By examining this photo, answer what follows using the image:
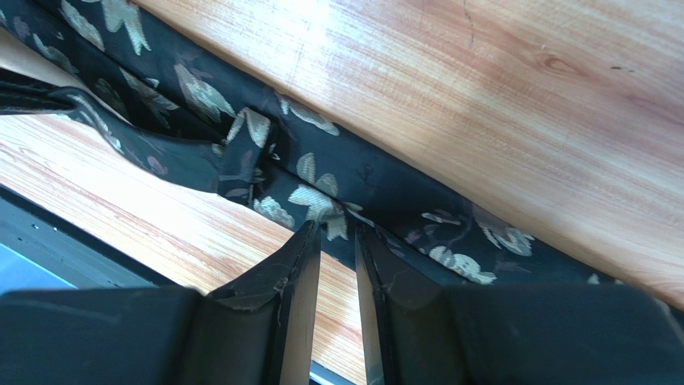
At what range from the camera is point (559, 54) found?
0.09 metres

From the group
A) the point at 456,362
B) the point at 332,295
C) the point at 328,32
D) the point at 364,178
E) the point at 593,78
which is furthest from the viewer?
the point at 332,295

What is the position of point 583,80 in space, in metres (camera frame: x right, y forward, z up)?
(0.064, 0.089, 0.029)

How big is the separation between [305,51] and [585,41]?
0.259ft

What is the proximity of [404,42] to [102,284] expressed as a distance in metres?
0.40

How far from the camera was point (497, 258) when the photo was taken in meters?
0.13

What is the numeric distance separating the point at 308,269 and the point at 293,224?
4.6 centimetres

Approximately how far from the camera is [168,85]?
141 mm

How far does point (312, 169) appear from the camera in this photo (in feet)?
0.46

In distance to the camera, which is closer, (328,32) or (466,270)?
(328,32)

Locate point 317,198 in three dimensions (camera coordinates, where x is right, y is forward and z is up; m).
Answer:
(-0.008, 0.143, -0.003)

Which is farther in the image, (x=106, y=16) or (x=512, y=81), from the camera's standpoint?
(x=106, y=16)

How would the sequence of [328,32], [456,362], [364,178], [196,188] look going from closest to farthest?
[456,362]
[328,32]
[364,178]
[196,188]

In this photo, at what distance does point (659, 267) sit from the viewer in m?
0.11

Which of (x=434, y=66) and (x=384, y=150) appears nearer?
(x=434, y=66)

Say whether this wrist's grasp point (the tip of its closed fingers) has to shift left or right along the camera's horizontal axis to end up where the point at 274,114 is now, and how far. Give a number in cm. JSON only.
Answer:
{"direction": "left", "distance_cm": 2.3}

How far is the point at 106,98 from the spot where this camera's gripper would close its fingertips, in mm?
122

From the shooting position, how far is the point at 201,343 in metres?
0.04

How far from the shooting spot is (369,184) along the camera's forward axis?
5.23 inches

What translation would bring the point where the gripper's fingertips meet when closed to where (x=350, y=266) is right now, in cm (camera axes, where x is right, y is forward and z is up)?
(0.7, 0.9, -1.7)

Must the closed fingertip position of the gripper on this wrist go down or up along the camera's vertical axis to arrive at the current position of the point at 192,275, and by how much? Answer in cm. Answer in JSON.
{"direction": "down", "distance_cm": 4.7}

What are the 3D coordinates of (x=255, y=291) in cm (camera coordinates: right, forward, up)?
(-1.8, 7.7, -2.2)

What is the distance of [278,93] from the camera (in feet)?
0.42

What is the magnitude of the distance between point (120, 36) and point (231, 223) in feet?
0.34

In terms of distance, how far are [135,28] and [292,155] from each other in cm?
7.8

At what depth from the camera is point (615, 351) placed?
0.03m

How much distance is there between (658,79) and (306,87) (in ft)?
0.32
